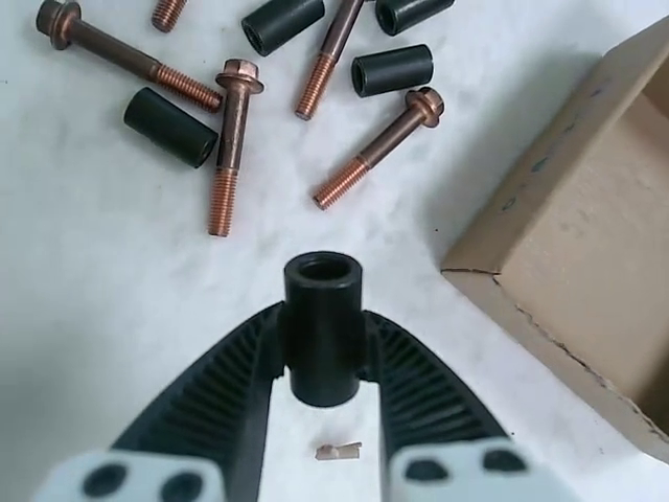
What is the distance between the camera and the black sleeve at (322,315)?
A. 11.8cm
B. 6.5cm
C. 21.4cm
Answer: A. 11.8cm
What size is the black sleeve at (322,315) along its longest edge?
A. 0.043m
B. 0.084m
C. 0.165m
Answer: A. 0.043m
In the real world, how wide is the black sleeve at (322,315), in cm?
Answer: 2.3cm.
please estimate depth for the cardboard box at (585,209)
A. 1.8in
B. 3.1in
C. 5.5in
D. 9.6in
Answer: D. 9.6in
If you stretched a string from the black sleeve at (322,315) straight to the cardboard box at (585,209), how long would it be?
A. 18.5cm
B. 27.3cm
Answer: A. 18.5cm
